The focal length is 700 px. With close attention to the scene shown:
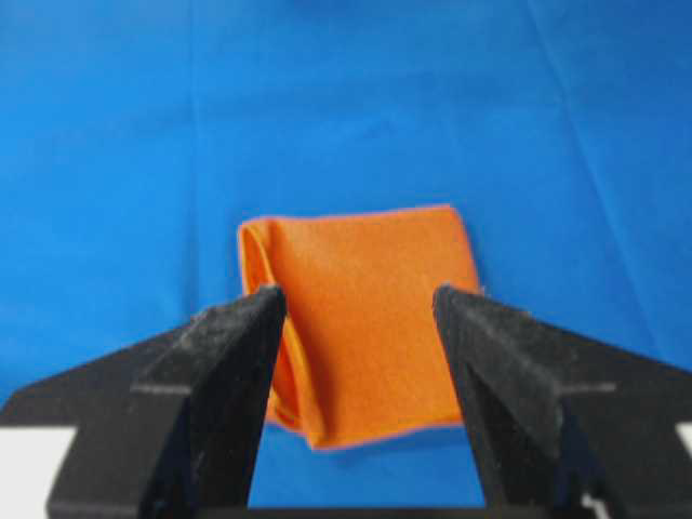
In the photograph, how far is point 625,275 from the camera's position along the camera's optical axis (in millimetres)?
448

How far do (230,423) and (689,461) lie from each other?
0.242 ft

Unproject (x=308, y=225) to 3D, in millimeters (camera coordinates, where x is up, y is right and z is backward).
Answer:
(29, -21, -456)

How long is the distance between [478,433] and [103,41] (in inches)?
22.18

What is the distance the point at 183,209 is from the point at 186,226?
1.6cm

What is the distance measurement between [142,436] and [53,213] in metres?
0.456

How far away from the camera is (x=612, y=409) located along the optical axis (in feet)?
0.265

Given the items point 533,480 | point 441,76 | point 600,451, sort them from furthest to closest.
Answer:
point 441,76 → point 533,480 → point 600,451

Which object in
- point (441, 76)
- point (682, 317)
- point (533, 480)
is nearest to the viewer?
point (533, 480)

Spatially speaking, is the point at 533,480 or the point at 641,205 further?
the point at 641,205

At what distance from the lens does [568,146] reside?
509 millimetres

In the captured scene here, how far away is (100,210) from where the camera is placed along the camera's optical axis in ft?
1.616

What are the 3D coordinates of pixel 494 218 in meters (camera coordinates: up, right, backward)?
(0.034, 0.104, -0.476)

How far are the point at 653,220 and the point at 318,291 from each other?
0.758 feet

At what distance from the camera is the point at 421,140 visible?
0.517 meters

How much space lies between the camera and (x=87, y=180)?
0.508 metres

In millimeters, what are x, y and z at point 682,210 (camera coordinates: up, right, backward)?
(40, 231, -475)

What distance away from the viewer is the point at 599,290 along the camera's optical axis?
0.442 meters

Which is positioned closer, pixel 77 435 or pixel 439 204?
pixel 77 435

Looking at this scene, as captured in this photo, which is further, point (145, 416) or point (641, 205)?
point (641, 205)

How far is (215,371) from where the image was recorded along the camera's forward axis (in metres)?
0.096

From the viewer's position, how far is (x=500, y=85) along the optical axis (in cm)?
54.5

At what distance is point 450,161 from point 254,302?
1.284 ft
